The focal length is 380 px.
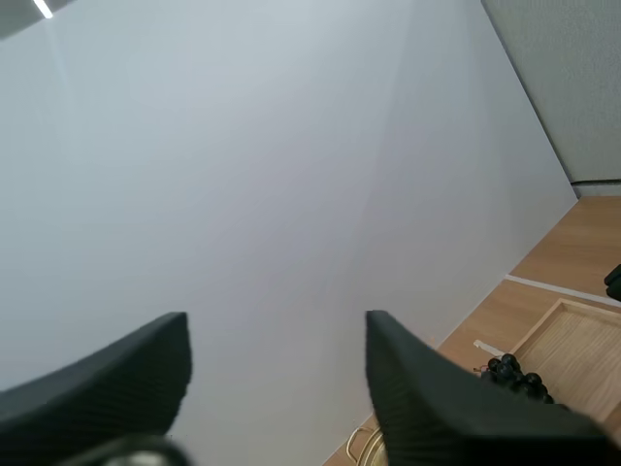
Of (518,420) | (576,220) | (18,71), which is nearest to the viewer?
(518,420)

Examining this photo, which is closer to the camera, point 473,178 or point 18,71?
point 18,71

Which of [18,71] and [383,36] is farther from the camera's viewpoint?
[383,36]

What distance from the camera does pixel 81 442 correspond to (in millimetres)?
69

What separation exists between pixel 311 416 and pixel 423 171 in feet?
1.569

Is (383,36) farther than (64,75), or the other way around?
(383,36)

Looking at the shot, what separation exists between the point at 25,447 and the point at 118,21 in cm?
59.5

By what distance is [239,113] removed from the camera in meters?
0.562

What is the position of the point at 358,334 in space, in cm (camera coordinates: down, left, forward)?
(18.5, -7.3, 66.9)

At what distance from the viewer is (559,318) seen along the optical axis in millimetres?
606

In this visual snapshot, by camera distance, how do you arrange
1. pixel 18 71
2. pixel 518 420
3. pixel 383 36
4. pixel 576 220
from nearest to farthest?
pixel 518 420
pixel 18 71
pixel 383 36
pixel 576 220

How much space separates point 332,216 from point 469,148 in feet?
1.002

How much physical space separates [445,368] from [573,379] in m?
0.578

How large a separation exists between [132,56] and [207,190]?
0.675 feet

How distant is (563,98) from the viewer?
2.323 ft

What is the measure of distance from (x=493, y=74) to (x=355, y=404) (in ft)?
2.202

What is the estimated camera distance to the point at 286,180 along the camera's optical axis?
1.957 ft

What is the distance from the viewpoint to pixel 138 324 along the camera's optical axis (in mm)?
543

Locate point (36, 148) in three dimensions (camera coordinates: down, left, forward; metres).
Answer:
(-0.107, 0.364, 0.484)

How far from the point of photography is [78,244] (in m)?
0.509

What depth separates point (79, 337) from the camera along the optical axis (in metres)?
0.520

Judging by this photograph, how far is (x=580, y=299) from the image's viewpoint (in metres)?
0.620

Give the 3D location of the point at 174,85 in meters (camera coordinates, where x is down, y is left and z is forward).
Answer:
(-0.205, 0.202, 0.530)
